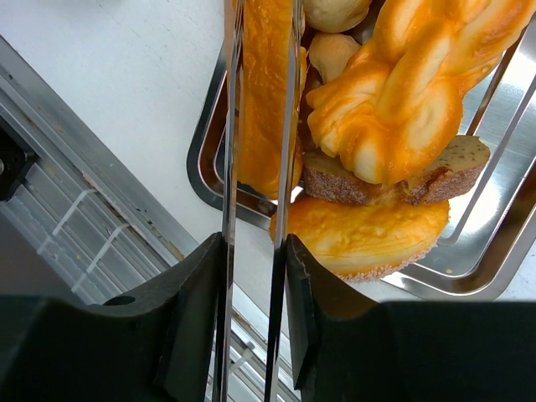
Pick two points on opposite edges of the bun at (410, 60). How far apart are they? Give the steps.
True size ≈ 5.8 cm
Opposite edges: (374, 30), (461, 103)
Size in pixels = √((461 - 374)² + (103 - 30)²) = 114 px
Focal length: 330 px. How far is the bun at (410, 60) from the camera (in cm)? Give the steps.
Depth = focal length · true size / size in pixels = 330 · 5.8 / 114 = 16.8 cm
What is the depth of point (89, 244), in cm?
32.6
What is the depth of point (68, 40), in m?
0.297
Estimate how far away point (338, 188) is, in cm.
19.8
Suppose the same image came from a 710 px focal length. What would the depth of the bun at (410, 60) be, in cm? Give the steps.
Depth = focal length · true size / size in pixels = 710 · 5.8 / 114 = 36.1 cm
